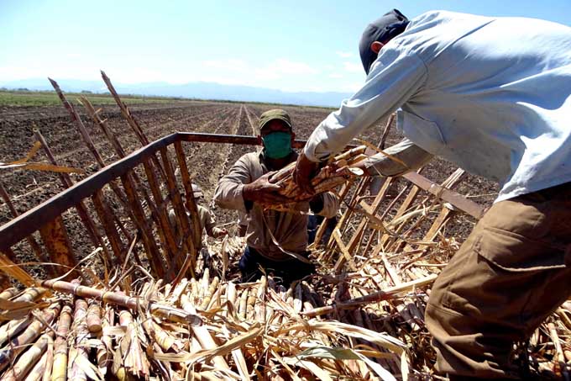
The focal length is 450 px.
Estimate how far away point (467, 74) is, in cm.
122.5
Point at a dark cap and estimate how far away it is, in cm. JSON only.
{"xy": [380, 34], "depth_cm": 141.8}
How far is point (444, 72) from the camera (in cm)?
125.0
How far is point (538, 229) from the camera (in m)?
1.098
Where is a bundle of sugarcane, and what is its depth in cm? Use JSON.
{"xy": [322, 177], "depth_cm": 170.4}
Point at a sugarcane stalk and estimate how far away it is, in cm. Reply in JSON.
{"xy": [125, 302], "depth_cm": 131.2}
